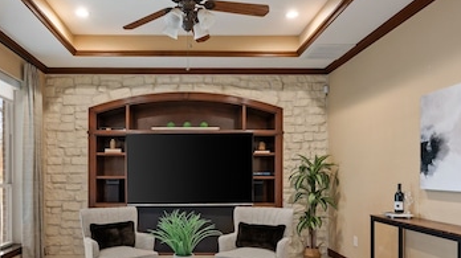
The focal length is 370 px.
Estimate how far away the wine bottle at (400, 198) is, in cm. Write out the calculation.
Opposite edges: (399, 183), (399, 213)
Actual span ~ 28.0 cm
Span in pixels = 213 - 183 = 30 px
Distance from the camera = focal length * actual span / span in pixels = 370 * 28.0 / 30 = 345.3 cm
